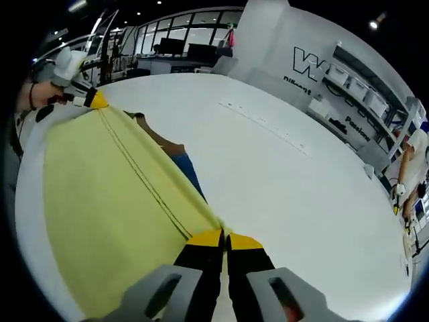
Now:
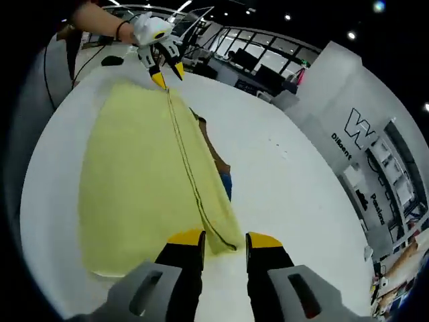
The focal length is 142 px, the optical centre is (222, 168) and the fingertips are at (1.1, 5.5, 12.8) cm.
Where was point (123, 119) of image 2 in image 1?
[66, 157]
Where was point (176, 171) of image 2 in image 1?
[126, 179]
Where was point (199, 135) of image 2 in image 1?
[138, 131]
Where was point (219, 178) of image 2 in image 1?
[174, 163]
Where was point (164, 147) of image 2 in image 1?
[108, 161]
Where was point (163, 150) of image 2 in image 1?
[108, 164]
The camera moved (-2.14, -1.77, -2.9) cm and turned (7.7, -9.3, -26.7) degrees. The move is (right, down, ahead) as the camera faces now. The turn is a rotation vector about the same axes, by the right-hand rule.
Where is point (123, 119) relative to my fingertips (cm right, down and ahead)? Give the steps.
Match in image 1: (66, 157)
Lens distortion: too large to triangulate
Estimated depth ≈ 17.4 cm
Right of the camera ≈ -15.7 cm
Down from the camera ≈ -7.6 cm
From the fingertips = (right, down, depth) - fingertips = (-15.7, -7.6, 17.4) - (1.1, 5.5, 12.8) = (-16.8, -13.1, 4.6) cm
Would the fingertips close on that exact spot? no
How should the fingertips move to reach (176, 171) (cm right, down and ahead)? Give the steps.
Match in image 1: (126, 179)
Lens distortion: too large to triangulate
Estimated depth ≈ 16.8 cm
Right of the camera ≈ -5.7 cm
Down from the camera ≈ 0.4 cm
From the fingertips = (right, down, depth) - fingertips = (-5.7, 0.4, 16.8) - (1.1, 5.5, 12.8) = (-6.8, -5.1, 4.0) cm
Would the fingertips close on that exact spot? no
